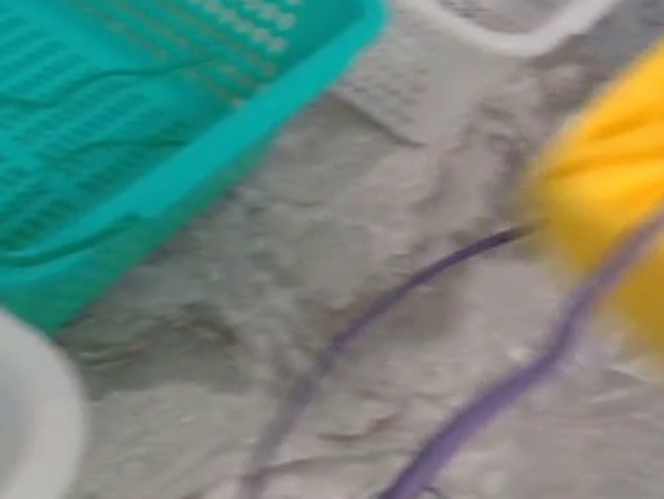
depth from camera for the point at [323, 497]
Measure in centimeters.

36.1 cm.

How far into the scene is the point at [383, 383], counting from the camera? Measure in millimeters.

408 mm.

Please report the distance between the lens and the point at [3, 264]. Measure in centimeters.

26.4 cm.

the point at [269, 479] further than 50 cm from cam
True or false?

False.

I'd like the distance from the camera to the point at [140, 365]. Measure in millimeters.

379 mm.

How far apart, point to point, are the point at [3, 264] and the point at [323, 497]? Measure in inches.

6.5 in.

